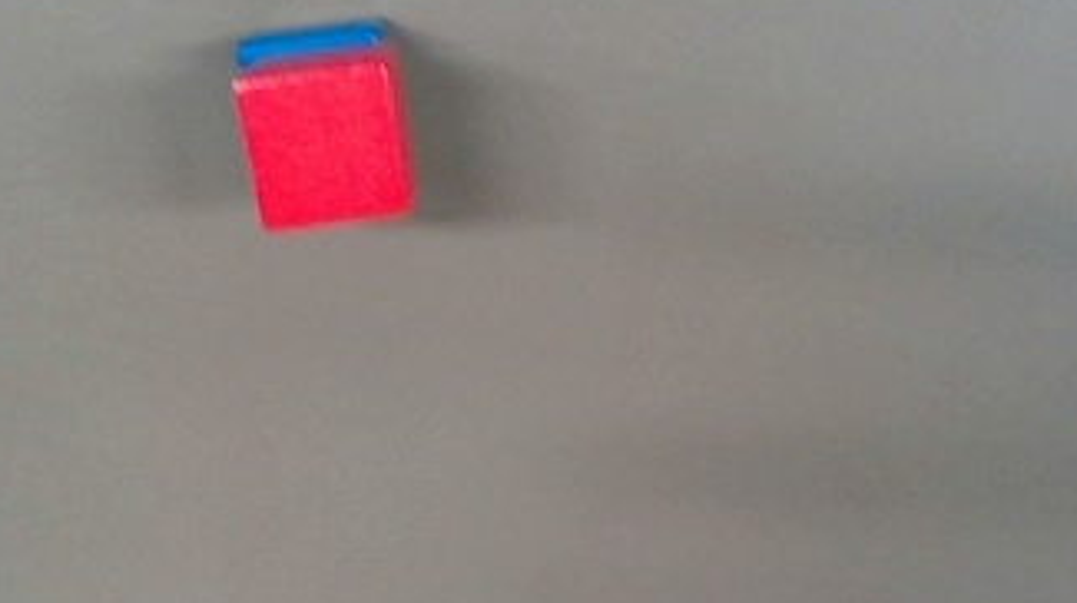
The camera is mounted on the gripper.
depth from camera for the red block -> Depth: 410 millimetres.
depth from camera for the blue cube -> Depth: 438 millimetres.
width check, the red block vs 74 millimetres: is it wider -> No.
